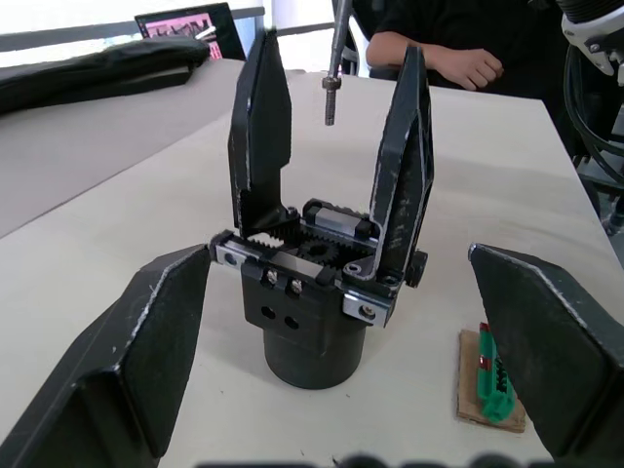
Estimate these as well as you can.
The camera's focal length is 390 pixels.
Q: What distance is point (259, 73) from the camera at? Roughly is fine.
A: 5 in
Q: What distance is point (263, 246) from the camera at? Roughly is fine.
A: 6 in
Q: What distance is point (433, 370) from the camera at? Roughly is fine.
A: 7 in
Q: What distance is point (237, 142) from the camera at? Roughly is fine.
A: 5 in
